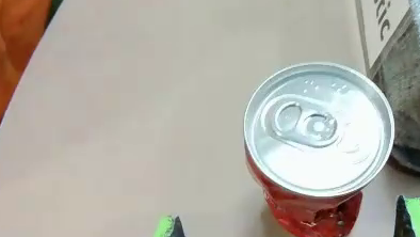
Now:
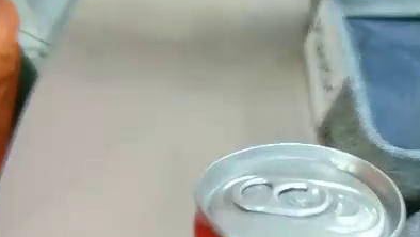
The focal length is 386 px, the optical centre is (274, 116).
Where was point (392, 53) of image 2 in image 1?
out of view
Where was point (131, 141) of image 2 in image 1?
[155, 70]
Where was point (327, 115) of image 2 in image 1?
[381, 55]
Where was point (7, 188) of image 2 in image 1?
[16, 118]
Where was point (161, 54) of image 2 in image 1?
out of view
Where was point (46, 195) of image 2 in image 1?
[56, 126]
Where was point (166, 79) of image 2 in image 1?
[200, 5]
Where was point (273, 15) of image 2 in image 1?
out of view
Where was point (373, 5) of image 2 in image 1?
out of view
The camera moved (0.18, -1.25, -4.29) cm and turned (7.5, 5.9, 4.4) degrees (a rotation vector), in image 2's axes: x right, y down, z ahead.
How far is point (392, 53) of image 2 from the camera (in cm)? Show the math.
Match in image 1: out of view, so can't triangulate
Estimated depth ~ 41.1 cm
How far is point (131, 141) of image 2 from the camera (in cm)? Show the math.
Match in image 1: (155, 70)
Lens distortion: too large to triangulate
Estimated depth ~ 33.4 cm
